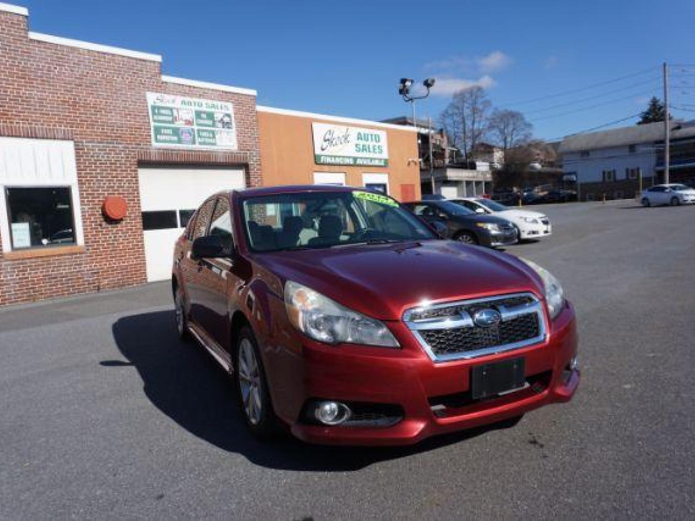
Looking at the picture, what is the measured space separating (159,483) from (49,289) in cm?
909

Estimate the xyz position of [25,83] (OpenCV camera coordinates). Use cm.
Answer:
(-614, -338, 1033)

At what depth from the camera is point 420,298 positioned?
2.77 meters

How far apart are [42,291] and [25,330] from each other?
10.9 feet

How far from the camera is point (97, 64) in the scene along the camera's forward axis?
1137cm

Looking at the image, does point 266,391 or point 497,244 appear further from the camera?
point 497,244

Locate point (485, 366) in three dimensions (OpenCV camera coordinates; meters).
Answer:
(0.68, 0.52, 2.72)

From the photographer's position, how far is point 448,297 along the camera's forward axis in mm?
2787

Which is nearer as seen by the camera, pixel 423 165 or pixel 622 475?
pixel 622 475

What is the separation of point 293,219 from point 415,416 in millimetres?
2012

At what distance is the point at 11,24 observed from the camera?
10.2m

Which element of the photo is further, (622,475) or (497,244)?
(497,244)

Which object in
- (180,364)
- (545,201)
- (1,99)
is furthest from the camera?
(545,201)

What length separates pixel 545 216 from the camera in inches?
641

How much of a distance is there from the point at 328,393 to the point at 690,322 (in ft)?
15.4

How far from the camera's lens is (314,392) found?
2.71 m

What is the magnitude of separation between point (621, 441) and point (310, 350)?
1865 millimetres

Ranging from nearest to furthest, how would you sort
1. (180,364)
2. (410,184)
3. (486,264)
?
(486,264) < (180,364) < (410,184)

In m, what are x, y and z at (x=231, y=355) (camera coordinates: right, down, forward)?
(-0.80, 0.66, 3.76)

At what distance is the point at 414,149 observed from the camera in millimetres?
21868

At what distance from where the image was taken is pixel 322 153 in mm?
17095

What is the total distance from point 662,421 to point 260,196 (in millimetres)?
3196

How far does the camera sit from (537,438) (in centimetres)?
321
